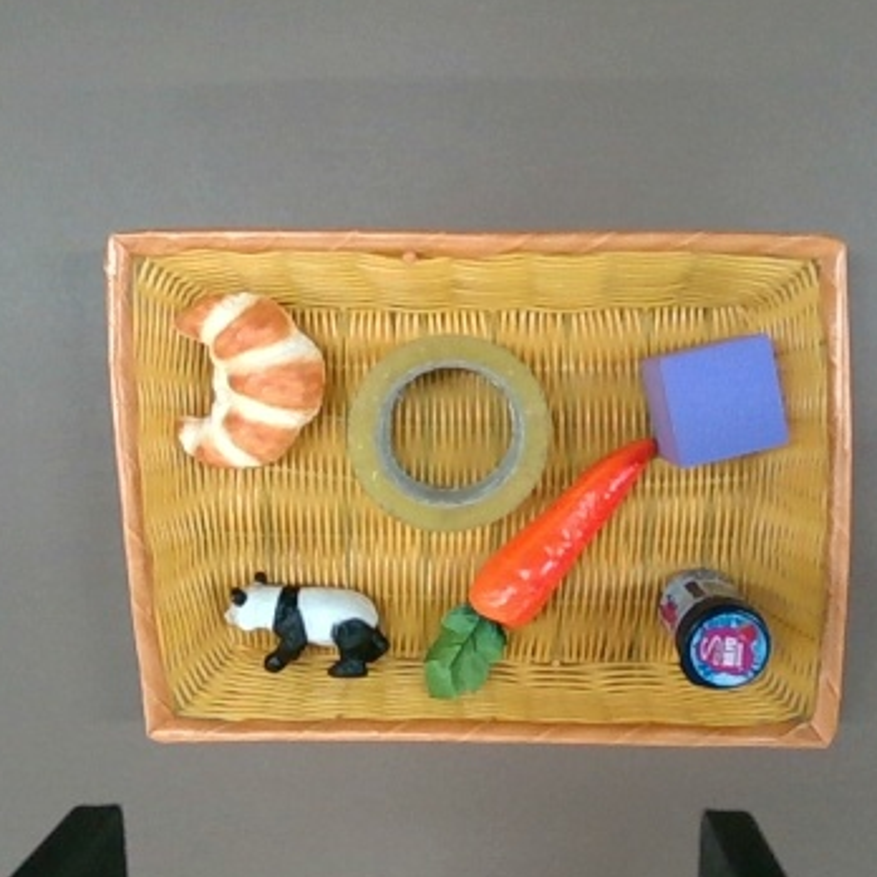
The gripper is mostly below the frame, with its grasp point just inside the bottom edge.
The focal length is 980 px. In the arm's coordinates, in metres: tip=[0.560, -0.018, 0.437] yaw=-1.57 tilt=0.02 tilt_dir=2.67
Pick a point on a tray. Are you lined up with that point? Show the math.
Tray: pixel (467, 253)
Going straight down, the gripper lands at: (464, 532)
Error right in the picture ≈ 0.005 m
Error up in the picture ≈ 0.154 m
Picture right, in the arm's axes = (cos(yaw), sin(yaw)) = (cos(-1.57), sin(-1.57)) = (0.001, -1.000)
Picture up, in the arm's axes = (-sin(yaw), cos(yaw)) = (1.000, 0.001)
Move = error right × picture right + error up × picture up = 0.005 × (0.001, -1.000) + 0.154 × (1.000, 0.001) = (0.154, -0.005) m
Target = tip + move = (0.560, -0.018) + (0.154, -0.005) = (0.714, -0.023) m
Length of the move = √(0.154² + (-0.005)²) = 0.154 m
Lined up (within 0.02 m)? 0.154 ≥ 0.02, so no
